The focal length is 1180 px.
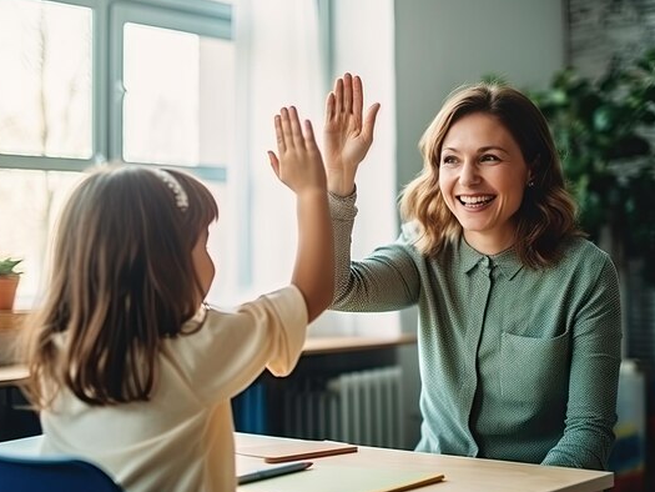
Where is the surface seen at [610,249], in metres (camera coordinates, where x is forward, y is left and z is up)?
(4.96, -1.19, -0.01)

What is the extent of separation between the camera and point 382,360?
459 cm

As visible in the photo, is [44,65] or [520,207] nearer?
[520,207]

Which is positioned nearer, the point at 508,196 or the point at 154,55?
the point at 508,196

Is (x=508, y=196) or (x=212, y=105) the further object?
(x=212, y=105)

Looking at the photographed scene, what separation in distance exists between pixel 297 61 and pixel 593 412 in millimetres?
2461

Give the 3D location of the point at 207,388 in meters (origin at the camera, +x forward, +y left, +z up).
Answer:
(1.46, 0.15, -0.18)

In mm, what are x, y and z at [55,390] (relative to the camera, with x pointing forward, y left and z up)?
(1496, 345, -183)

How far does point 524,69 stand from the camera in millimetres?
5172

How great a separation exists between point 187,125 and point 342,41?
766 mm

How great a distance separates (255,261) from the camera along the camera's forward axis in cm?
421

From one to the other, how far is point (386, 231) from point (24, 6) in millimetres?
1557

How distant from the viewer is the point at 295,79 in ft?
14.1

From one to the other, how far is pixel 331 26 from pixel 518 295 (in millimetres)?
2496

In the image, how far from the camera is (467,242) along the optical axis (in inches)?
94.0

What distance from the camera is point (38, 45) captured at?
12.2ft

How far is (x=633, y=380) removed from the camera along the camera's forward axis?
4.67 meters

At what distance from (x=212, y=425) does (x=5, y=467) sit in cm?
26

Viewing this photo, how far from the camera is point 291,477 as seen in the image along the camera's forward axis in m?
1.84

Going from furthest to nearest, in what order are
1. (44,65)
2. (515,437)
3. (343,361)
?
(343,361) > (44,65) > (515,437)

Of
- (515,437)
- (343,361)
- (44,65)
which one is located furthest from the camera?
(343,361)

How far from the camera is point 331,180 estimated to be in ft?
7.06

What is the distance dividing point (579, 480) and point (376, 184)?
2.76 m
